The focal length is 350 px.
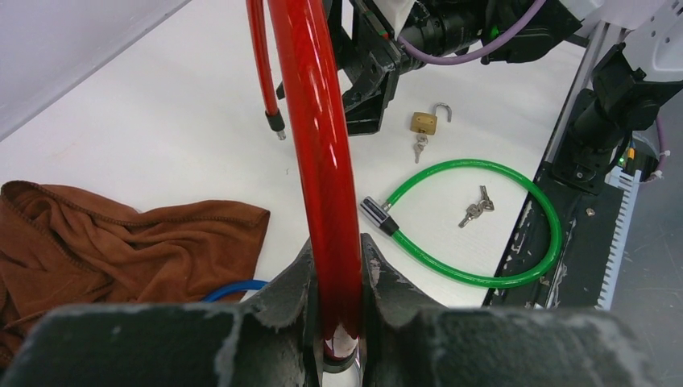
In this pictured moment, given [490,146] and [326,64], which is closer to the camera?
[326,64]

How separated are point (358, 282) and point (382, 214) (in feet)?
1.163

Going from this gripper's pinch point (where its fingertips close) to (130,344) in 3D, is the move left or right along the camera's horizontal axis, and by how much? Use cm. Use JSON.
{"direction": "left", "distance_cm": 1.8}

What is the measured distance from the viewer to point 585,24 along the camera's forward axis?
674 millimetres

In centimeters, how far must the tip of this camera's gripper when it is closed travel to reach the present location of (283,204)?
33.5

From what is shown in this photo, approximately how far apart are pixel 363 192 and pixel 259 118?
0.674 ft

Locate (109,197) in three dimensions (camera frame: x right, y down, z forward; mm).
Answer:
(-327, 3, 474)

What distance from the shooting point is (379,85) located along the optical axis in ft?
0.978

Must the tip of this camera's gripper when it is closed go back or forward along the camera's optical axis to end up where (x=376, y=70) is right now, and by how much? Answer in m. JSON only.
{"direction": "forward", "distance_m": 0.136}

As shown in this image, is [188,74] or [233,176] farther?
[188,74]

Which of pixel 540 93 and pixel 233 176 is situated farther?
pixel 540 93

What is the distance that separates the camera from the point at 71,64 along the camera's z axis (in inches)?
22.53

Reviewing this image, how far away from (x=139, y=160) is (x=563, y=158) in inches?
24.30

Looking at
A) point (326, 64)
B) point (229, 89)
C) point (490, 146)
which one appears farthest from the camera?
point (229, 89)

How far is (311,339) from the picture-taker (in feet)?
0.241

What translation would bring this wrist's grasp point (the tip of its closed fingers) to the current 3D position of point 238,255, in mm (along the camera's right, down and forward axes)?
(-131, 57, 279)

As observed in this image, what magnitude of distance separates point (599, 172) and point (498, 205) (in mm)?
159

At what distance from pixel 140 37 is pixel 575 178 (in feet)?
2.501

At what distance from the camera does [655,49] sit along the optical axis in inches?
14.68

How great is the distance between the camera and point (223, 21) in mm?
651

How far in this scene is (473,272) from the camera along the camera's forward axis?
43.3 cm

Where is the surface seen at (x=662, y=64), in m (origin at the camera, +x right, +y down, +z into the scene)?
(0.341, -0.141, 0.374)

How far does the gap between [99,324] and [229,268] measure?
409 millimetres

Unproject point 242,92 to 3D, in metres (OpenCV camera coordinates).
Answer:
(-0.172, -0.168, 0.568)

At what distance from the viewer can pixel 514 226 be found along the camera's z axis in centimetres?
46.5

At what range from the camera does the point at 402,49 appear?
29.9 centimetres

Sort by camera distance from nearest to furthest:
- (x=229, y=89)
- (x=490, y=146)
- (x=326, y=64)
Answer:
1. (x=326, y=64)
2. (x=490, y=146)
3. (x=229, y=89)
